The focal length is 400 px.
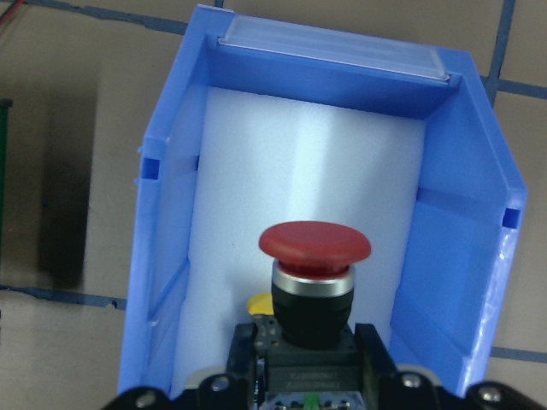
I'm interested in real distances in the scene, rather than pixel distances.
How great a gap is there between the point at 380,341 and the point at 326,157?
19.9 cm

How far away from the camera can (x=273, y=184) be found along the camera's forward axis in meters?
0.31

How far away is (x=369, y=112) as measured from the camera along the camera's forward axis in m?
0.31

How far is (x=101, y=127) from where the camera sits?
0.33 metres

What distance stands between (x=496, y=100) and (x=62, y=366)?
0.45 m

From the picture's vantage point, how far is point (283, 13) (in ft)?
1.06

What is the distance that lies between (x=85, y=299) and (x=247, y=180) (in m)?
0.18

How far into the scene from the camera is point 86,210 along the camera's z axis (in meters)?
0.34

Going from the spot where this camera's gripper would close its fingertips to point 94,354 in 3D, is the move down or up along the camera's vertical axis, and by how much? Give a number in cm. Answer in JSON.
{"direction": "down", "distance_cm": 7.6}

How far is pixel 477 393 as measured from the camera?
102 millimetres

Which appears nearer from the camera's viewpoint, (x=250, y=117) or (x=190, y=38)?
(x=190, y=38)

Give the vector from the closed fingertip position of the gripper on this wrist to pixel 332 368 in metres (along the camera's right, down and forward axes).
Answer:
(0.007, -0.005, -0.032)

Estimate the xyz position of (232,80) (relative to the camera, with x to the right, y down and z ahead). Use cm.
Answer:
(-3.2, -9.2, 29.3)

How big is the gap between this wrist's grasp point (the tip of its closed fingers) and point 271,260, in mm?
162

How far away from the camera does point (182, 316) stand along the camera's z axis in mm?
320

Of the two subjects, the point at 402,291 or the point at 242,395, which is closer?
the point at 242,395

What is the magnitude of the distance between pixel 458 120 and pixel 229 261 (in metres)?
0.20

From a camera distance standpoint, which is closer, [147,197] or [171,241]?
[147,197]

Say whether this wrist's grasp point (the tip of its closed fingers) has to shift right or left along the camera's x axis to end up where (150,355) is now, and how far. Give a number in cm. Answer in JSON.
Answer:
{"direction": "left", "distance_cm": 8.1}

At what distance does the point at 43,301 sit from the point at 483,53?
43.5cm

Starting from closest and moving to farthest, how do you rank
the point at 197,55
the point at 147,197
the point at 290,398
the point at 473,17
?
the point at 290,398 < the point at 147,197 < the point at 197,55 < the point at 473,17

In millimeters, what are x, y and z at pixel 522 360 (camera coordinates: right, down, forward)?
(235, 147, 375)

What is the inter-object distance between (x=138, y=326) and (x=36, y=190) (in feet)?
0.63

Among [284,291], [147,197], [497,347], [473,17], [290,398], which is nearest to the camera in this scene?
[290,398]

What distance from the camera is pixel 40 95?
1.062 feet

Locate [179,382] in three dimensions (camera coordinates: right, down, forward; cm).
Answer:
(-7.8, 14.5, 32.5)

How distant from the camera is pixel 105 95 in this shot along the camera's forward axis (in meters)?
0.33
